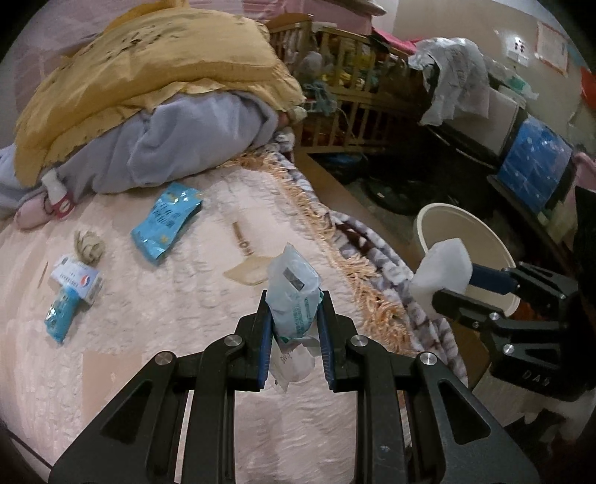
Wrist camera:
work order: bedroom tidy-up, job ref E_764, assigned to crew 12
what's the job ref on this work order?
it's E_764
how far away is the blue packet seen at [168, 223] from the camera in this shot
273 millimeters
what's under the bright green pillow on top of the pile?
the pillow on top is actually yellow, and there's a greyish-lavender blanket under it.
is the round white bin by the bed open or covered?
it's open at the top, with no lid on it.
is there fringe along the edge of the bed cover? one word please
yes
